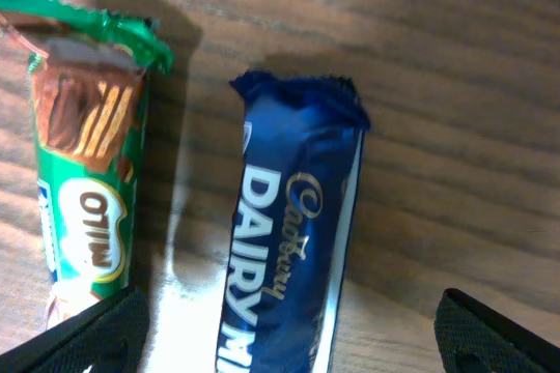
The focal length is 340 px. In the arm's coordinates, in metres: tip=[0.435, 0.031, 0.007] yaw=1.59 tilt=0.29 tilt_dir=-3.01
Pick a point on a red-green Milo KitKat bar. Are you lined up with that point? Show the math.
Red-green Milo KitKat bar: at (95, 48)
Going straight down, the gripper lands at: (285, 306)
Gap right in the picture ≈ -0.045 m
Gap up in the picture ≈ 0.068 m
Picture right, in the arm's axes = (cos(yaw), sin(yaw)) = (cos(1.59), sin(1.59)) = (-0.019, 1.000)
Picture up, in the arm's axes = (-sin(yaw), cos(yaw)) = (-1.000, -0.019)
Move = gap right × picture right + gap up × picture up = -0.045 × (-0.019, 1.000) + 0.068 × (-1.000, -0.019) = (-0.067, -0.046) m
Goal = tip + move = (0.435, 0.031) + (-0.067, -0.046) = (0.368, -0.015) m
Length of the move = √((-0.067)² + (-0.046)²) = 0.081 m
Lined up (within 0.02 m)? 0.081 ≥ 0.02, so no
